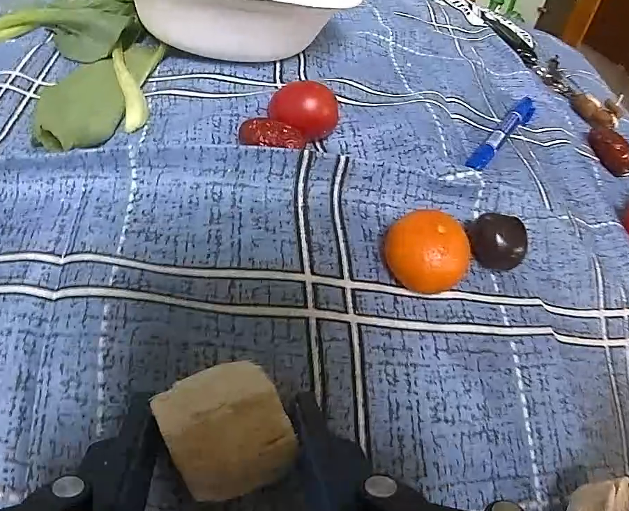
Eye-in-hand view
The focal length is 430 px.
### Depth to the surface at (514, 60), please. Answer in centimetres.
It's 33.2 centimetres away.

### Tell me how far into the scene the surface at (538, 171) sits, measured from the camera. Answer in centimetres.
I'd say 24.2 centimetres.

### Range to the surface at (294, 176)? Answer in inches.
Roughly 7.0 inches from the viewpoint.

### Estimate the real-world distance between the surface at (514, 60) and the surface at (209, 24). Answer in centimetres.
approx 28.0 centimetres

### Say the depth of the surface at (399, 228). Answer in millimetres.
The depth is 161 millimetres.

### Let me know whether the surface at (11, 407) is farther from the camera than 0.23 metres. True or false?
false

